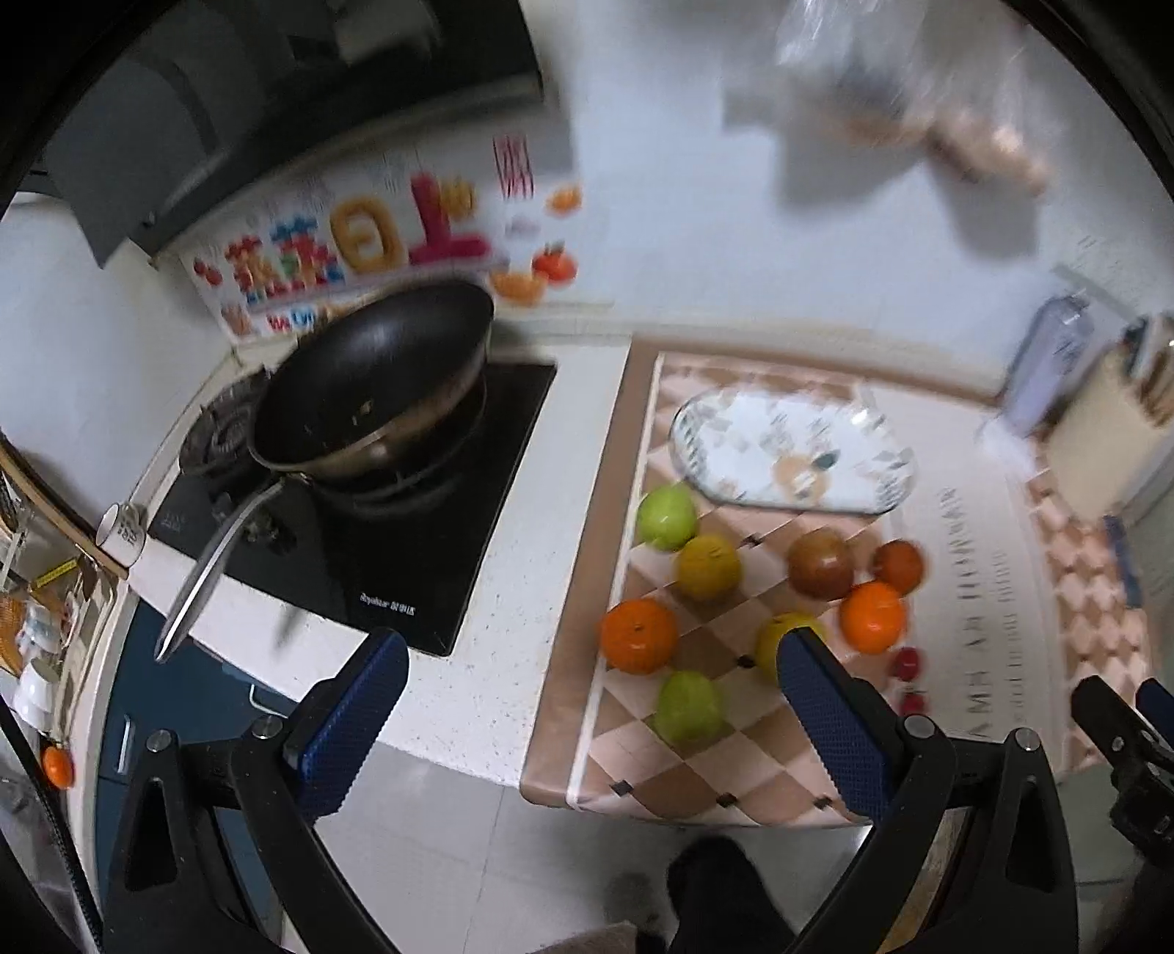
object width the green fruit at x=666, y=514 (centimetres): 5.6
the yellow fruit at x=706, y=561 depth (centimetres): 36.0
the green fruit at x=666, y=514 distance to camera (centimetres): 39.1
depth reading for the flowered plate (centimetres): 47.7
